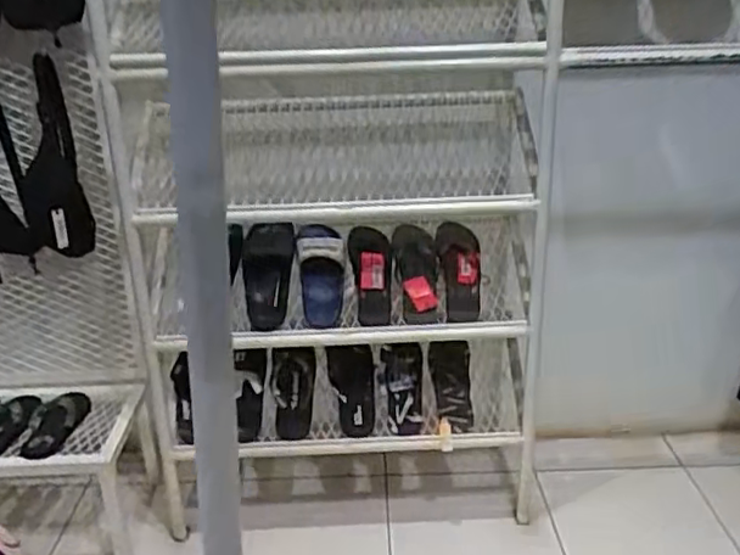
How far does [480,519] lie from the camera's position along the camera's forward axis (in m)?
1.766

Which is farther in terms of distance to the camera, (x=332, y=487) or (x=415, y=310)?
(x=332, y=487)

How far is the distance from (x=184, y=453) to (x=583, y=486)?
3.305 ft

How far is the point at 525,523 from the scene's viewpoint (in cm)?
172.5

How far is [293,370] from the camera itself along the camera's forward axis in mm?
1675

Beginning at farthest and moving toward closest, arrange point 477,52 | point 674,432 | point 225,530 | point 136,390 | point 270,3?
point 674,432 > point 136,390 > point 270,3 > point 477,52 > point 225,530

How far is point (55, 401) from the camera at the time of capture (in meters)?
1.682

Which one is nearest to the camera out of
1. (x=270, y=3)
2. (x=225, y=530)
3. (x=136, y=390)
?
(x=225, y=530)

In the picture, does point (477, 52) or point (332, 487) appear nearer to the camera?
point (477, 52)

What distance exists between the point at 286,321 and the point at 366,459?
1.913 feet

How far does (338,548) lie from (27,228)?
100.6cm

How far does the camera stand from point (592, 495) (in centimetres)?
182.0

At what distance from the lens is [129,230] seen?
1.576m

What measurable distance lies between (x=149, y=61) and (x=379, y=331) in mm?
729

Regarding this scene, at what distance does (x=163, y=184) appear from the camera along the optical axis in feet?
5.068

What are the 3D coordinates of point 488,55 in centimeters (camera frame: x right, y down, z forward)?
(21.7, -40.6, 132.0)

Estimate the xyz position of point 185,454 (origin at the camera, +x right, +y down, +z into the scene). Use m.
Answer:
(-0.420, 0.403, 1.644)

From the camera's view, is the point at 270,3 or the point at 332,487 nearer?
the point at 270,3

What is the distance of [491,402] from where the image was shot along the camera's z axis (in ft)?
5.551

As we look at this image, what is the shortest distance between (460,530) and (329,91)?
3.492ft

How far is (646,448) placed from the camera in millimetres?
1963

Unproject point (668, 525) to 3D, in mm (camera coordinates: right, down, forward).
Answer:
(709, 587, 1712)

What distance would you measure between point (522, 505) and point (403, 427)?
16.46 inches
